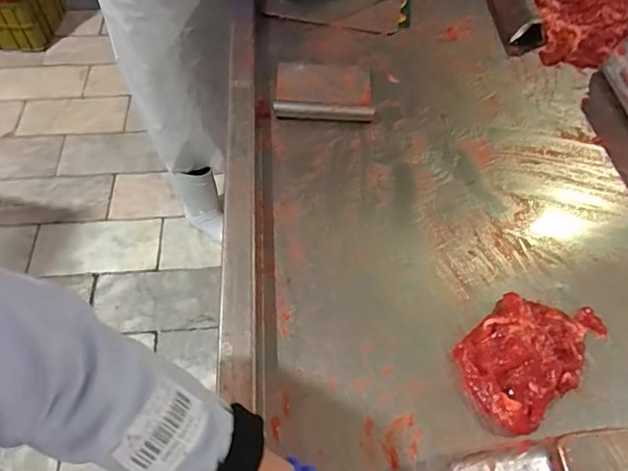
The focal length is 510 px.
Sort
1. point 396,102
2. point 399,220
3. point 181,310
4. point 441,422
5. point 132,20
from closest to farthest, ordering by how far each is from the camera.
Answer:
point 441,422
point 399,220
point 396,102
point 132,20
point 181,310

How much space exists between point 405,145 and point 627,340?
0.382 m

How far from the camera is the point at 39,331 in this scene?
0.979ft

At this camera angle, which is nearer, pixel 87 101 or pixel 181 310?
pixel 181 310

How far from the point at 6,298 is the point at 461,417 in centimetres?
44.1

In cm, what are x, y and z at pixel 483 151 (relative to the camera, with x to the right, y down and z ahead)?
(25.1, -12.4, 75.4)

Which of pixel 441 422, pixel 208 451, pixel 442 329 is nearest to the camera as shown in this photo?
pixel 208 451

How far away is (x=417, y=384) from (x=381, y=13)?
2.187ft

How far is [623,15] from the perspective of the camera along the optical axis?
87.0 cm

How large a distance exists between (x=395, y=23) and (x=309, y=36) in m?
0.157

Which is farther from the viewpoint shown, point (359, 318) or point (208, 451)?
point (359, 318)

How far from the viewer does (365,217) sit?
67.9cm

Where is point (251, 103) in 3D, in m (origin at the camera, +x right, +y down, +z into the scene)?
(-0.091, -0.192, 0.740)

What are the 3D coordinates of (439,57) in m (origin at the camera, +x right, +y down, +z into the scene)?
(0.214, -0.303, 0.870)

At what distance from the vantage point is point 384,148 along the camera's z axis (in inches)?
29.32

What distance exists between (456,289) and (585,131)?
37.0 cm

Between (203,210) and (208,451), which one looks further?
(203,210)

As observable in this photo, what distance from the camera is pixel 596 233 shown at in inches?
26.95

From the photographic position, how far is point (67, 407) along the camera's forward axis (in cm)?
33.1

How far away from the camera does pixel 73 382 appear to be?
32.6 cm

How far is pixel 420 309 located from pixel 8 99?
209.8 cm

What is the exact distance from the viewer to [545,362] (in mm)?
540

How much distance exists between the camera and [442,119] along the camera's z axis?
791mm
